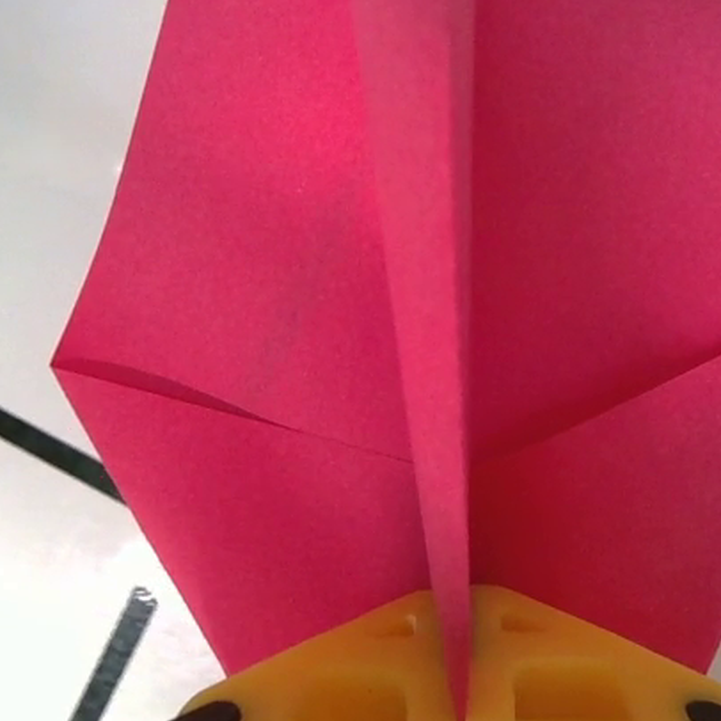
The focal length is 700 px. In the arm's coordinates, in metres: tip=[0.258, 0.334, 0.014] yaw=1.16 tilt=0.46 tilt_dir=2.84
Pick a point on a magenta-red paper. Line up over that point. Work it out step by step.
Magenta-red paper: pixel (622, 276)
Where the gripper would land: (459, 620)
Gap right in the image ≈ 0.022 m
Gap up in the image ≈ 0.047 m
Image right, in the arm's axes = (cos(yaw), sin(yaw)) = (cos(1.16), sin(1.16)) = (0.399, 0.917)
Image up, in the arm's axes = (-sin(yaw), cos(yaw)) = (-0.917, 0.399)
Move = gap right × image right + gap up × image up = 0.022 × (0.399, 0.917) + 0.047 × (-0.917, 0.399) = (-0.034, 0.039) m
New position = tip + move = (0.258, 0.334) + (-0.034, 0.039) = (0.224, 0.373) m
Length of the move = √((-0.034)² + 0.039²) = 0.052 m
Lined up before moving (within 0.02 m)? 0.052 ≥ 0.02, so no
